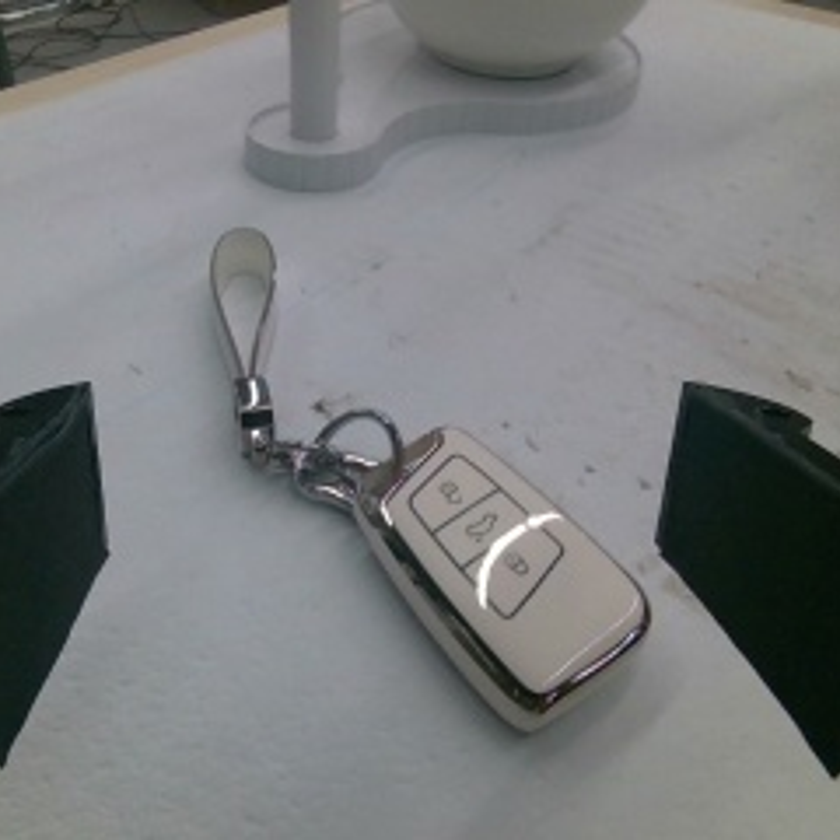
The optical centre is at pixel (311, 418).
[request] With axes x right, y down, z forward, give the vector in cm that goes from the camera to the key fob.
[reply] [4.4, 3.8, 14.9]
